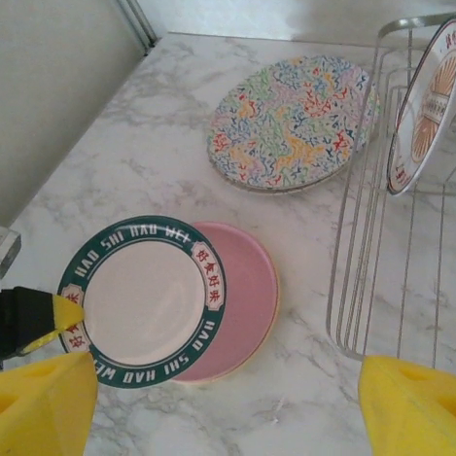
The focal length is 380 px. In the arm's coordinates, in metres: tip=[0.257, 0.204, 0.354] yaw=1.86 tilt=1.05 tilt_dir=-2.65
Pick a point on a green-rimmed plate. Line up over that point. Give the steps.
Green-rimmed plate: pixel (146, 310)
Spot straight below the gripper: (346, 453)
Offset right in the picture ≈ -0.176 m
Offset up in the picture ≈ 0.127 m
Picture right, in the arm's axes = (cos(yaw), sin(yaw)) = (cos(1.86), sin(1.86)) = (-0.285, 0.958)
Picture up, in the arm's axes = (-sin(yaw), cos(yaw)) = (-0.958, -0.285)
Move = offset right × picture right + offset up × picture up = -0.176 × (-0.285, 0.958) + 0.127 × (-0.958, -0.285) = (-0.072, -0.205) m
New position = tip + move = (0.257, 0.204) + (-0.072, -0.205) = (0.185, -0.001) m
Distance to move = √((-0.072)² + (-0.205)²) = 0.217 m
Already lined up (within 0.02 m)? 0.217 ≥ 0.02, so no
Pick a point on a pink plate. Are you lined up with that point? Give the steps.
Pink plate: pixel (245, 310)
Spot straight below the gripper: (346, 453)
Offset right in the picture ≈ -0.090 m
Offset up in the picture ≈ 0.144 m
Picture right, in the arm's axes = (cos(yaw), sin(yaw)) = (cos(1.86), sin(1.86)) = (-0.285, 0.958)
Picture up, in the arm's axes = (-sin(yaw), cos(yaw)) = (-0.958, -0.285)
Move = offset right × picture right + offset up × picture up = -0.090 × (-0.285, 0.958) + 0.144 × (-0.958, -0.285) = (-0.112, -0.127) m
New position = tip + move = (0.257, 0.204) + (-0.112, -0.127) = (0.145, 0.077) m
Distance to move = √((-0.112)² + (-0.127)²) = 0.169 m
Lined up (within 0.02 m)? 0.169 ≥ 0.02, so no
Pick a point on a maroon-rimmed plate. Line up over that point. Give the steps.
Maroon-rimmed plate: pixel (425, 106)
Spot straight below the gripper: (346, 453)
Offset right in the picture ≈ 0.147 m
Offset up in the picture ≈ 0.330 m
Picture right, in the arm's axes = (cos(yaw), sin(yaw)) = (cos(1.86), sin(1.86)) = (-0.285, 0.958)
Picture up, in the arm's axes = (-sin(yaw), cos(yaw)) = (-0.958, -0.285)
Move = offset right × picture right + offset up × picture up = 0.147 × (-0.285, 0.958) + 0.330 × (-0.958, -0.285) = (-0.358, 0.047) m
New position = tip + move = (0.257, 0.204) + (-0.358, 0.047) = (-0.101, 0.251) m
Distance to move = √((-0.358)² + 0.047²) = 0.361 m
Already lined up (within 0.02 m)? 0.361 ≥ 0.02, so no
